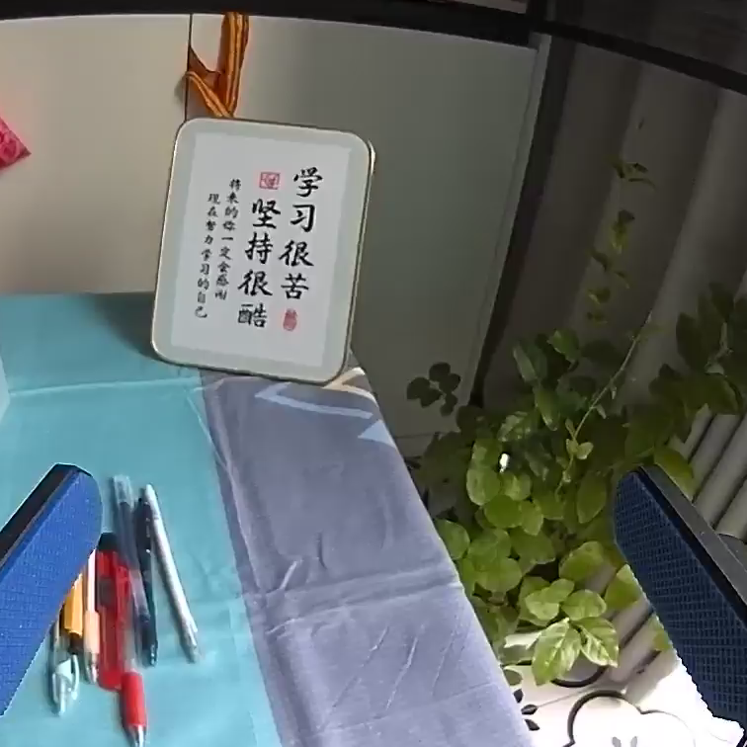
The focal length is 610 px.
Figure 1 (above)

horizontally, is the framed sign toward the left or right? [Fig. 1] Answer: Left
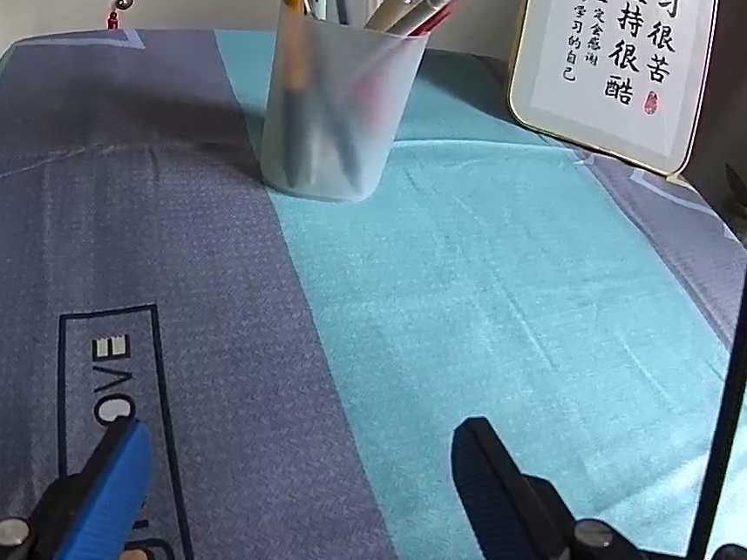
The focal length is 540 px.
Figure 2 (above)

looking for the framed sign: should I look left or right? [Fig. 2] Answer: Right
